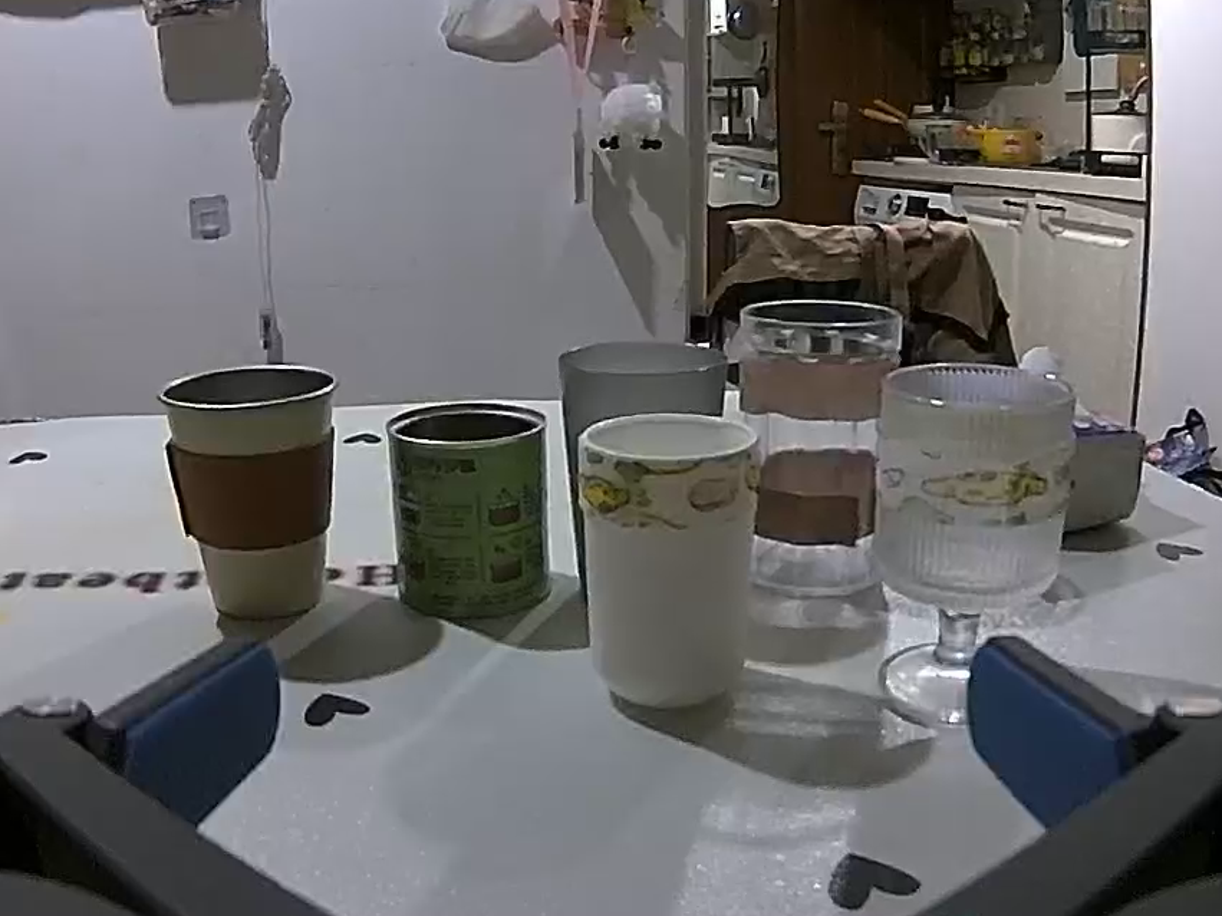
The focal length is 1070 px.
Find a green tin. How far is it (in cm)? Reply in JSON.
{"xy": [468, 463], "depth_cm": 44.9}
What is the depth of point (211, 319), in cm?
137.2
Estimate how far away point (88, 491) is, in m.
0.615
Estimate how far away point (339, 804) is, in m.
0.319
